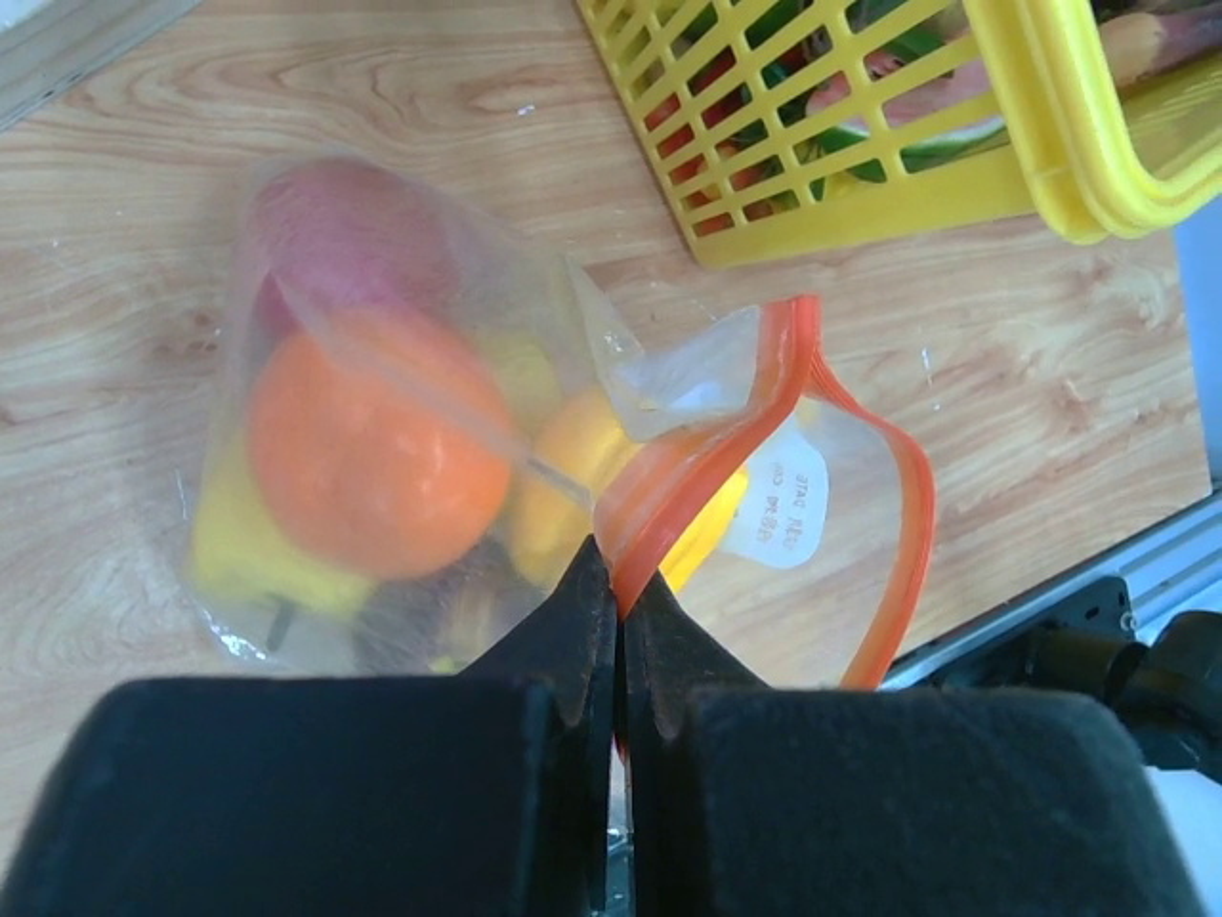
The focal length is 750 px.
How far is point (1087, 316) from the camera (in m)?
0.547
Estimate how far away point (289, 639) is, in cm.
31.6
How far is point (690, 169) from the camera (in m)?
0.363
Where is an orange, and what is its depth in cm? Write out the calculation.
Position in the image: (371, 476)
Endpoints: (379, 314), (379, 577)
Size in pixels = 577 - 314 = 263 px
Actual size ≈ 10.8 cm
Distance from the camera = focal length × actual size / size in pixels = 750 × 10.8 / 263 = 30.8 cm
